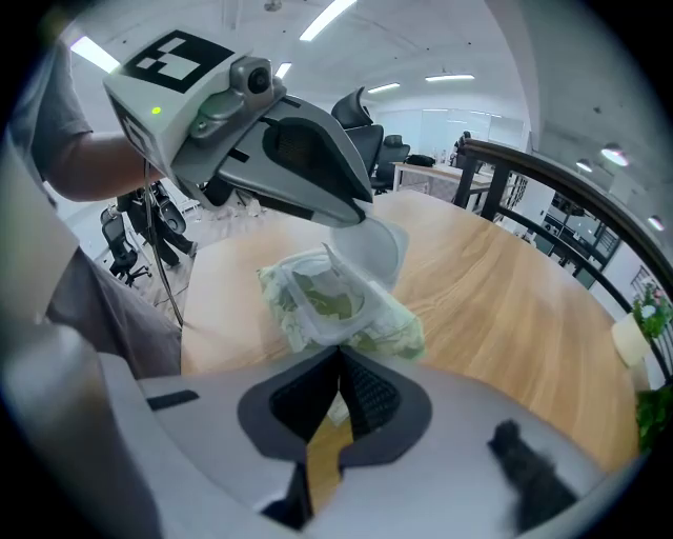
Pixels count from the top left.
[INFO] farther from lens, the pack or the spot at pixel (443,259): the spot at pixel (443,259)
[INFO] range to the spot at pixel (238,339): 16.5 cm
